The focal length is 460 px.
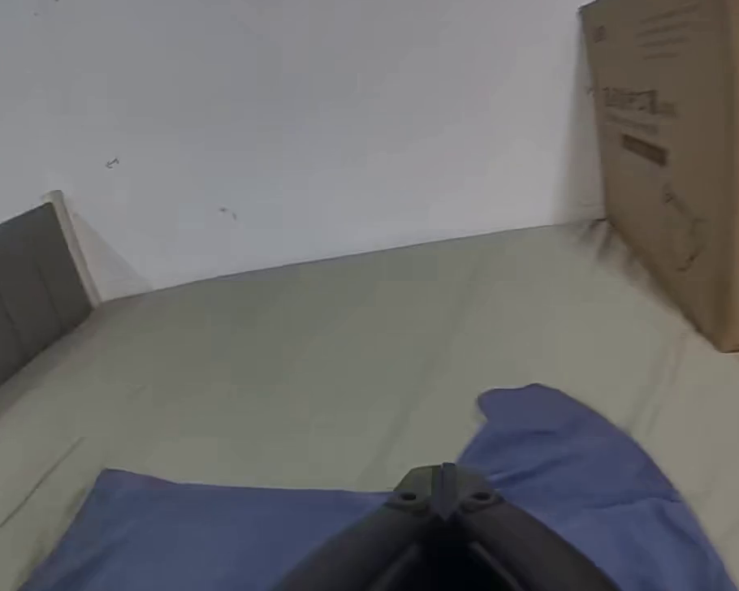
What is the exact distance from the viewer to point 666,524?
0.281 metres

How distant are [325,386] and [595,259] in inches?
21.16

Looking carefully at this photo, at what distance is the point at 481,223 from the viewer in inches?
41.94

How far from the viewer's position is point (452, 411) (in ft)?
1.668

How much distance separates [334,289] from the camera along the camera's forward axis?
0.952 metres

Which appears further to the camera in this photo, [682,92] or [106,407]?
[106,407]

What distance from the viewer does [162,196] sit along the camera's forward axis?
3.921 feet

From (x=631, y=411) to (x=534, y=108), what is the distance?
75.3 cm

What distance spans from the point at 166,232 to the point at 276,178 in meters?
0.387

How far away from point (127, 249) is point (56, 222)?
262mm

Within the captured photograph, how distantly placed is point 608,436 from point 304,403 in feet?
1.235

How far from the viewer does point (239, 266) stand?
1.237 metres

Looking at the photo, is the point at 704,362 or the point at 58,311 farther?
the point at 58,311

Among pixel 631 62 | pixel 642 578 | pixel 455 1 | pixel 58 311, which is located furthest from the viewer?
pixel 58 311

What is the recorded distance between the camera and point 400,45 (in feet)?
3.045

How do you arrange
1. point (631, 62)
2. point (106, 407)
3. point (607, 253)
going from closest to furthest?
point (631, 62)
point (106, 407)
point (607, 253)

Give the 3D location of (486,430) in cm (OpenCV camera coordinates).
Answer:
(11.8, 14.2, 45.5)

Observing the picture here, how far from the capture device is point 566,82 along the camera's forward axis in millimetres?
888

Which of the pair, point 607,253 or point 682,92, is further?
point 607,253

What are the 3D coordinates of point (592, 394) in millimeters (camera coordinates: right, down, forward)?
(245, 114, 464)

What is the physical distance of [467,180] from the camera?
102.9cm

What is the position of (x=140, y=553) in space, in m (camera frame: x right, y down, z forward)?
(-0.248, 0.267, 0.403)

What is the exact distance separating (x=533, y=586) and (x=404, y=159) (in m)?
1.043
